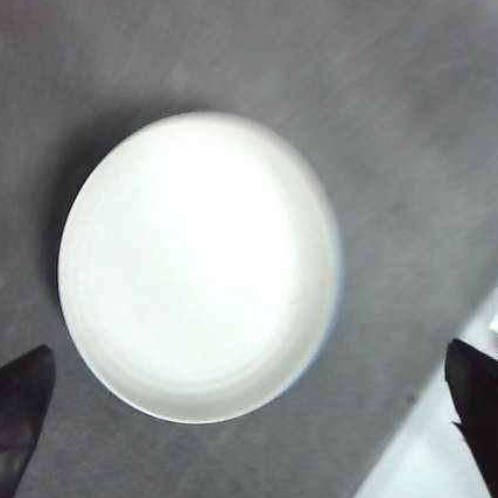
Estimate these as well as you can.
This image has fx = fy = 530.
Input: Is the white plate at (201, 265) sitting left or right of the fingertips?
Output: left
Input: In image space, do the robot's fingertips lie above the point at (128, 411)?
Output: yes
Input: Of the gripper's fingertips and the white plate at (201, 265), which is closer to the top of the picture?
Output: the white plate at (201, 265)
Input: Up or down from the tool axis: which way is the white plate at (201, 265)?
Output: down
